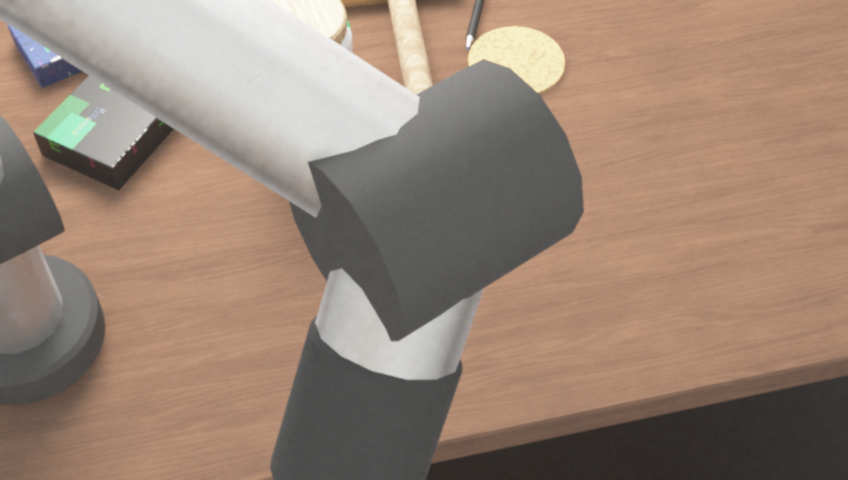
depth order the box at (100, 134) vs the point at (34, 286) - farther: The box at (100, 134).
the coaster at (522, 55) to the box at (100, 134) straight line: 375 mm.
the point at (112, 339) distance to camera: 881 mm.
